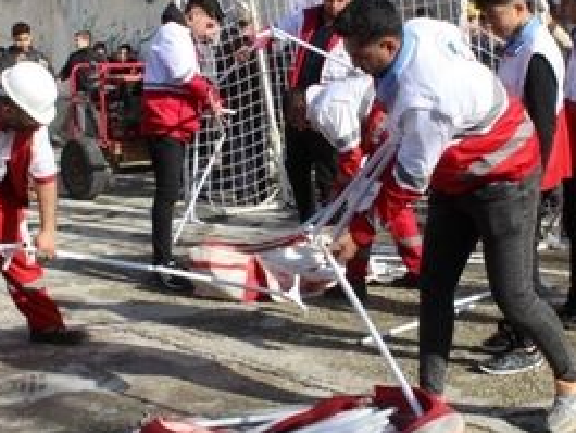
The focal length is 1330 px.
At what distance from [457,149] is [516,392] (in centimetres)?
130

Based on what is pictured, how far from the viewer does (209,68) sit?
1143cm

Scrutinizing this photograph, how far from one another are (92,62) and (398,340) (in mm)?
8884

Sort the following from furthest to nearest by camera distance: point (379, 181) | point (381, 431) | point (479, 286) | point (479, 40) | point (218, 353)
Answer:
point (479, 40) → point (479, 286) → point (218, 353) → point (379, 181) → point (381, 431)

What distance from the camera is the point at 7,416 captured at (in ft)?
18.1

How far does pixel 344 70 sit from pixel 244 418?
11.2 ft

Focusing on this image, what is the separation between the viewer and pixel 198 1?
316 inches

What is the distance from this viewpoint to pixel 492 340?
6.43m

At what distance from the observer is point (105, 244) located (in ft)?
32.2

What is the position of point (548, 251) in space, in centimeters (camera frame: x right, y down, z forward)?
(178, 24, 909)

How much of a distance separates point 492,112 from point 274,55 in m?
6.99

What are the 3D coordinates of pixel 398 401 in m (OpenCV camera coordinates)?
(0.38, 0.64, 4.61)

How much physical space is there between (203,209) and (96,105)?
92.1 inches

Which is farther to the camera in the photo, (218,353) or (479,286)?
(479,286)

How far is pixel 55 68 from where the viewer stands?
20.2 m

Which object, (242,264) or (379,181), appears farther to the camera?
(242,264)

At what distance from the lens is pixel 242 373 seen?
238 inches

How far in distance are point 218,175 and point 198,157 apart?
24 cm

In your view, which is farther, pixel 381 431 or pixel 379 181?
pixel 379 181

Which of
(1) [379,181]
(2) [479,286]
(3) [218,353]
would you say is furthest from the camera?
(2) [479,286]

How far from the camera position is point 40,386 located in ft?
19.5

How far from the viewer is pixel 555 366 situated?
16.7 ft

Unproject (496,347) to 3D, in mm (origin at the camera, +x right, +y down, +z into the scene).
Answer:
(996, 621, 6376)
